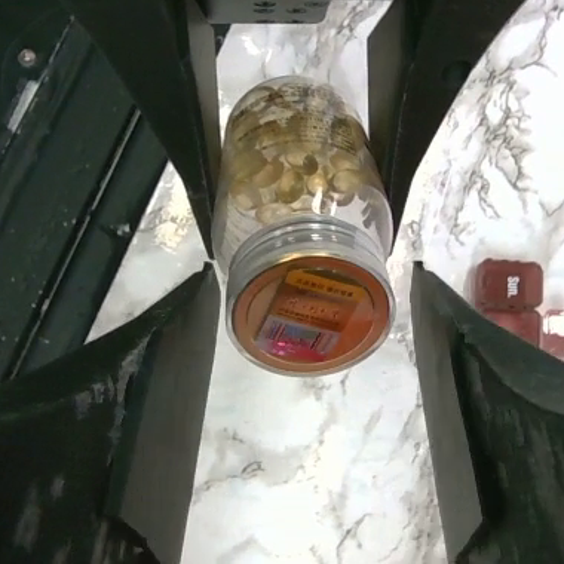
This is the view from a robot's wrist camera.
What's the grasp width for the bottle at pixel (x=300, y=211)? -> Maybe 0.048 meters.
What's the depth of the bottle at pixel (x=300, y=211) in this frame? -> That's 0.141 meters.
